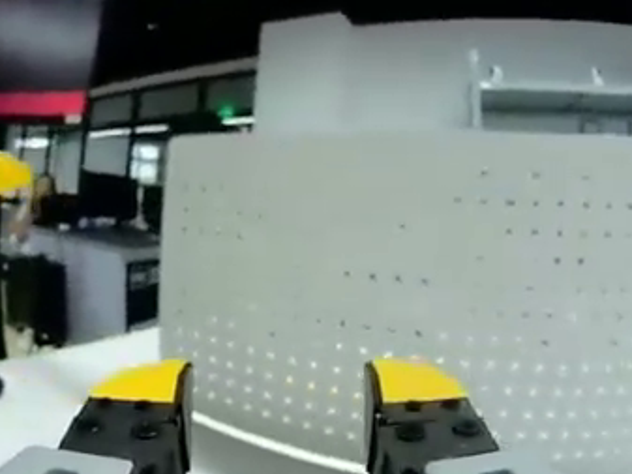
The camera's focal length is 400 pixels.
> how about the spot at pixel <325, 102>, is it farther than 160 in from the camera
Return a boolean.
False
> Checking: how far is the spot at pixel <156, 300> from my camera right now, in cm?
Approximately 251 cm.
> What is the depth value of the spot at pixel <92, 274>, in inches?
Approximately 88 in.
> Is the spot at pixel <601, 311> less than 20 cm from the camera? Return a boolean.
False
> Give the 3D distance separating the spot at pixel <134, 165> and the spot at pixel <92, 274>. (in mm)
Approximately 2351 mm.
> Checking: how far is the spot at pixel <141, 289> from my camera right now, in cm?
Approximately 236 cm.
